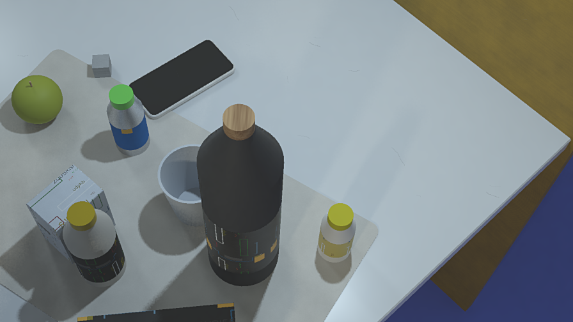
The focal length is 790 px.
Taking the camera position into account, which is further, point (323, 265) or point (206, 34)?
point (206, 34)

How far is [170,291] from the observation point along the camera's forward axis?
3.185 ft

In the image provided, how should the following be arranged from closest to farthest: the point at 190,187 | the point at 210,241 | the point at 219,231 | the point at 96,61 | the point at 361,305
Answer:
the point at 219,231, the point at 210,241, the point at 361,305, the point at 190,187, the point at 96,61

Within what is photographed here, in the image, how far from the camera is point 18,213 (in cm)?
101.7

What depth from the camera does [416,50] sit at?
117.3 cm

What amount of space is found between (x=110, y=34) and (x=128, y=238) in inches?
13.19

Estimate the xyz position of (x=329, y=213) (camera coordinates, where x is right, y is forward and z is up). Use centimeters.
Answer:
(5.0, 92.7, -6.2)

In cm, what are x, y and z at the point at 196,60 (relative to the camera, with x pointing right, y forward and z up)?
(-12.9, 113.8, 14.4)

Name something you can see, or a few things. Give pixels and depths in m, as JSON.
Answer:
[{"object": "phone", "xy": [181, 78], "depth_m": 1.121}, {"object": "bottle", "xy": [241, 197], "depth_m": 0.775}]

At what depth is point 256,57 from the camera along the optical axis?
115.7cm

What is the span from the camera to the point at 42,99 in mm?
1040

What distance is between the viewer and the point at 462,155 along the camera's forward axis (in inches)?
42.68

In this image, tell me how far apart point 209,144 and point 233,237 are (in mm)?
127

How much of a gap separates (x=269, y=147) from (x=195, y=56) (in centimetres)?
40.9

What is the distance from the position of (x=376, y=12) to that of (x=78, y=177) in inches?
20.81

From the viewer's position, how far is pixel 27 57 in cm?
114.4

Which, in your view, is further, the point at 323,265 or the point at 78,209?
the point at 323,265

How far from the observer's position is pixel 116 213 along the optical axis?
102.2 centimetres
